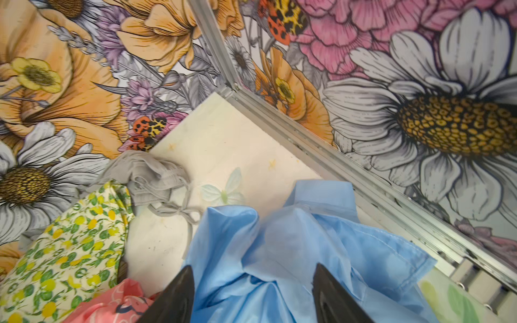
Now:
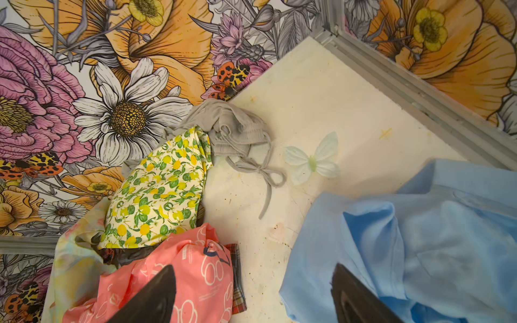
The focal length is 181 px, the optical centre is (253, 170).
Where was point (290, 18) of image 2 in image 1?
[196, 79]
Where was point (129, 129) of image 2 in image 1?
[27, 195]
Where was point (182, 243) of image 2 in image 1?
[91, 309]
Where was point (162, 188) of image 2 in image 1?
[73, 254]
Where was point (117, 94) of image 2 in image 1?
[8, 160]
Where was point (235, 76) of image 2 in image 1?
[153, 127]
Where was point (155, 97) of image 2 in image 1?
[61, 157]
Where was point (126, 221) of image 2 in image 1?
[22, 306]
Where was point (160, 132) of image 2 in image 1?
[71, 191]
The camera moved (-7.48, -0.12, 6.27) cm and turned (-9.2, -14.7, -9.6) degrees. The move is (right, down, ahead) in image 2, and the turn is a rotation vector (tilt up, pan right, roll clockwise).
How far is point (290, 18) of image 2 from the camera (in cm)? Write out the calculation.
Match in image 1: (196, 79)
Lens distortion: small, but non-square pixels can throw off triangulation
Depth by eye ~ 44.7 cm
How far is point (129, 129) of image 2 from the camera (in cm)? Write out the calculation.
Match in image 1: (27, 195)
Lens distortion: small
Corrected for the turn = (27, 195) rotated by (9.2, 14.7, 9.6) degrees = (119, 137)
Parallax in x = 119 - 129 = -10 px
Pixels from centre = 119 - 253 = -134 px
Depth = (focal length * move right - pixels from centre * move ahead) / parallax = (181 * (-7.48) - (-134) * 6.27) / (-10) = (-1353.88 - (-840.18)) / (-10) = -513.7 / (-10) = 51.4 cm
